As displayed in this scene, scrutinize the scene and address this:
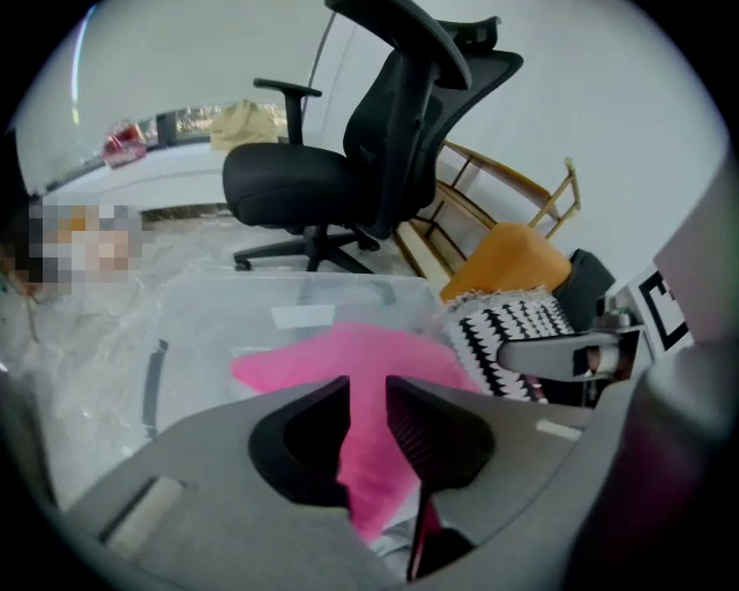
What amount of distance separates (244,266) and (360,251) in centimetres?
57.8

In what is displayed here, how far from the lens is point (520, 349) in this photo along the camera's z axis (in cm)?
10.5

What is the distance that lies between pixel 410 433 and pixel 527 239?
1.167ft

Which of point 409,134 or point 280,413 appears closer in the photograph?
point 280,413

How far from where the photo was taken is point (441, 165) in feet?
2.799

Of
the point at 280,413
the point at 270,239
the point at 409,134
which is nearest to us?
the point at 280,413

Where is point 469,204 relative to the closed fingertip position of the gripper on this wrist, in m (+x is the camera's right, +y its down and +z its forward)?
(0.511, -0.516, 0.671)

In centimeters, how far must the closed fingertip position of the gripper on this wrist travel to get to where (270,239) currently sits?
84.6

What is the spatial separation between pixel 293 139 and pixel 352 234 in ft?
1.552

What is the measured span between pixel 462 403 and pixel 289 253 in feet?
2.231

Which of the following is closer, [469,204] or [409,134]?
[409,134]

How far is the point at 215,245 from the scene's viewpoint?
0.623m

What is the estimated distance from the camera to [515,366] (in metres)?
0.105

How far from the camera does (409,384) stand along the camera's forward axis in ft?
0.277

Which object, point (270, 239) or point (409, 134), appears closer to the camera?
point (409, 134)

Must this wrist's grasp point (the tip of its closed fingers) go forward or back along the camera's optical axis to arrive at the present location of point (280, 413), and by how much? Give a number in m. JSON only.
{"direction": "back", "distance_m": 0.060}

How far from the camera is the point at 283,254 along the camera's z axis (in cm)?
61.0

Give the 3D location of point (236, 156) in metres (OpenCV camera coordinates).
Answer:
(-0.345, -0.356, 0.316)

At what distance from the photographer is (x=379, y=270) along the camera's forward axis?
2.951ft

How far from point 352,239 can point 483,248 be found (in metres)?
0.625

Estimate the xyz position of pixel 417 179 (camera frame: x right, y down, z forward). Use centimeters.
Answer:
(12.1, -28.9, 38.8)

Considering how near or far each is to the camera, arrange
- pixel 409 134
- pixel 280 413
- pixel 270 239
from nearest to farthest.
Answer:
pixel 280 413
pixel 409 134
pixel 270 239

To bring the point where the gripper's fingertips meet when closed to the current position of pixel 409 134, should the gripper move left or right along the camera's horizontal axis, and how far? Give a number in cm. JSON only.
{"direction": "right", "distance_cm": 8.5}

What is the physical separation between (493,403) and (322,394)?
7.2cm

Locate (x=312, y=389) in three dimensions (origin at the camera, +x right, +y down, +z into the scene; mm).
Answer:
(-28, 47, 77)

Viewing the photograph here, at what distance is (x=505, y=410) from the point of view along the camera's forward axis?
4.5 cm

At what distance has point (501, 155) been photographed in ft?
2.186
